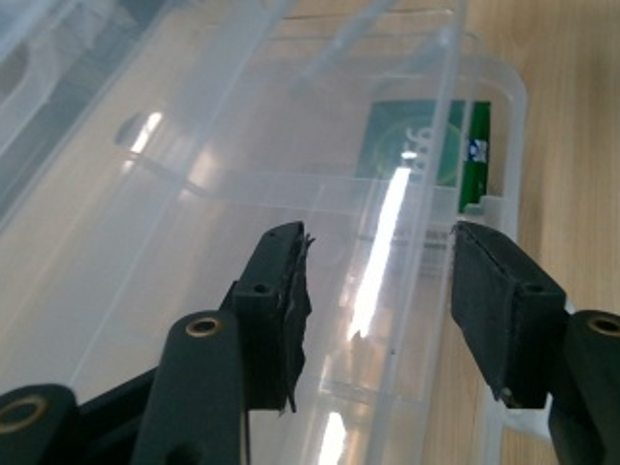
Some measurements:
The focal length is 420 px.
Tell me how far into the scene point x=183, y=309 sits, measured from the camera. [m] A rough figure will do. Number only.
0.33
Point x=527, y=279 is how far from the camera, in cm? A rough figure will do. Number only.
7
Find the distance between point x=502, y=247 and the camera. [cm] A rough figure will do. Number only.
9
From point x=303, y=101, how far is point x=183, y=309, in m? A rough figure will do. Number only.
0.23
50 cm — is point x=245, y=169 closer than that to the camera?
yes
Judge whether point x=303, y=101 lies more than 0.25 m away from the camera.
yes
